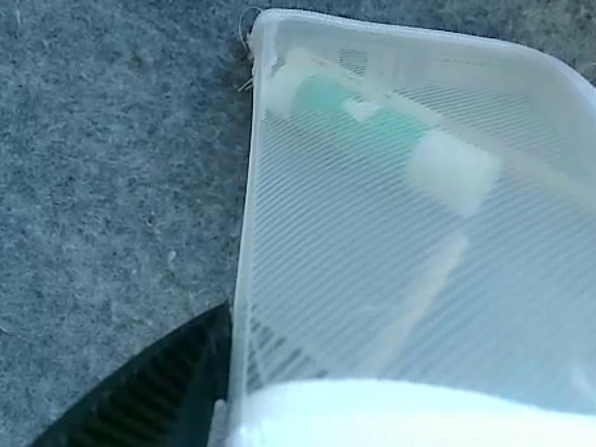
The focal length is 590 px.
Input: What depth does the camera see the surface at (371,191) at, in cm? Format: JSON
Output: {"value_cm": 25.5}
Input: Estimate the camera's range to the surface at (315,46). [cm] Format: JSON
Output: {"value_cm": 25.6}
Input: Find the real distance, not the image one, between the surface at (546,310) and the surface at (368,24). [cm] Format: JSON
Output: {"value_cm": 14.5}
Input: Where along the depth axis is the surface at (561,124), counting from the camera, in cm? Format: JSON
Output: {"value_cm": 27.1}
